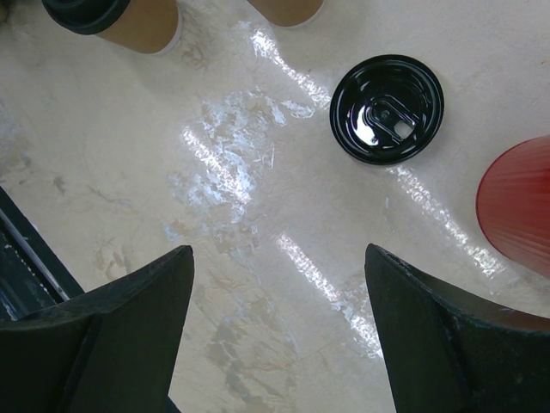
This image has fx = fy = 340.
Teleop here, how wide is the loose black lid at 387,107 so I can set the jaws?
9.0 centimeters.
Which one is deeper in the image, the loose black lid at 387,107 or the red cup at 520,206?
The loose black lid.
